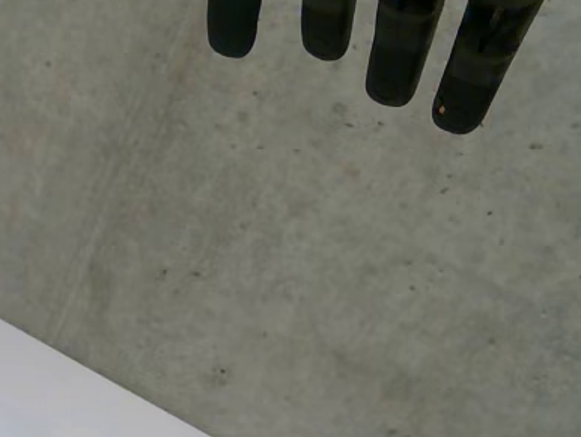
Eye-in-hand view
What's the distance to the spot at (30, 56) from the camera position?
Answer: 27.4 inches
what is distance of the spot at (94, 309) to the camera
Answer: 27.4 inches
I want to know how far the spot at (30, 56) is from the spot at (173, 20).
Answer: 7.2 inches
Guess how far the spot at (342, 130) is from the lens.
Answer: 25.9 inches
